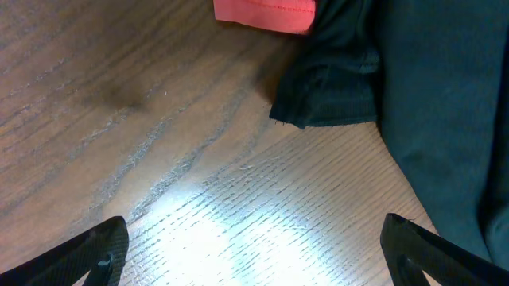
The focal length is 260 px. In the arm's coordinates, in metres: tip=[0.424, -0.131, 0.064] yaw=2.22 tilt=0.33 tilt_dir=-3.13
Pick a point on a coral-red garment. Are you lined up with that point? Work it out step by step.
Coral-red garment: at (285, 16)
Spot straight below the gripper: (229, 176)
Offset right in the picture ≈ 0.029 m
Offset up in the picture ≈ 0.095 m
Picture right, in the arm's axes = (cos(yaw), sin(yaw)) = (cos(2.22), sin(2.22)) = (-0.605, 0.797)
Picture up, in the arm's axes = (-sin(yaw), cos(yaw)) = (-0.797, -0.605)
Move = offset right * picture right + offset up * picture up = 0.029 * (-0.605, 0.797) + 0.095 * (-0.797, -0.605) = (-0.093, -0.034) m
Goal = tip + move = (0.424, -0.131) + (-0.093, -0.034) = (0.331, -0.165) m
Distance to move = sqrt((-0.093)^2 + (-0.034)^2) = 0.099 m
Lined up (within 0.02 m)? 0.099 >= 0.02, so no
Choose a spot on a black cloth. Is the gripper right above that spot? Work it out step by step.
Black cloth: at (439, 38)
Spot straight below the gripper: (229, 176)
Offset right in the picture ≈ 0.115 m
Offset up in the picture ≈ 0.084 m
Picture right, in the arm's axes = (cos(yaw), sin(yaw)) = (cos(2.22), sin(2.22)) = (-0.605, 0.797)
Picture up, in the arm's axes = (-sin(yaw), cos(yaw)) = (-0.797, -0.605)
Move = offset right * picture right + offset up * picture up = 0.115 * (-0.605, 0.797) + 0.084 * (-0.797, -0.605) = (-0.137, 0.041) m
Goal = tip + move = (0.424, -0.131) + (-0.137, 0.041) = (0.287, -0.090) m
Distance to move = sqrt((-0.137)^2 + 0.041^2) = 0.143 m
Lined up (within 0.02 m)? 0.143 >= 0.02, so no
